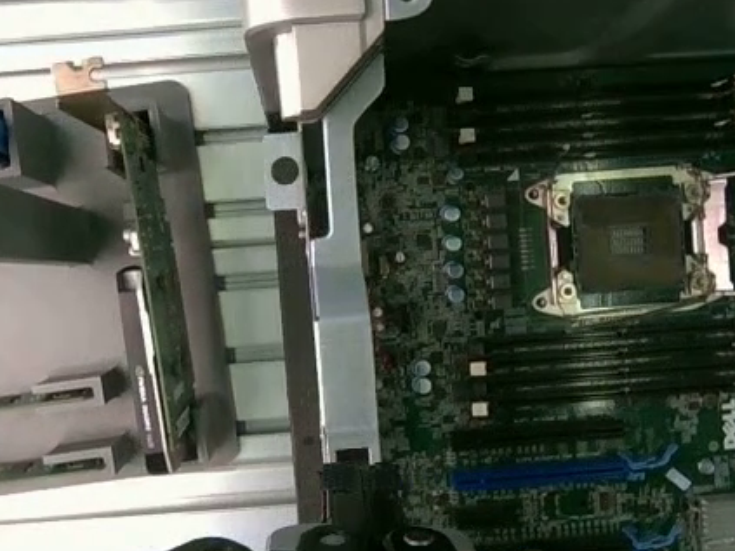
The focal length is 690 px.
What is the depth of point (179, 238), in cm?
36.5
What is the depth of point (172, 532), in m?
0.371
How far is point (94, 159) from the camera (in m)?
0.361
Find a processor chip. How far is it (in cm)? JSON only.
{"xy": [629, 249], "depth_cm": 35.2}
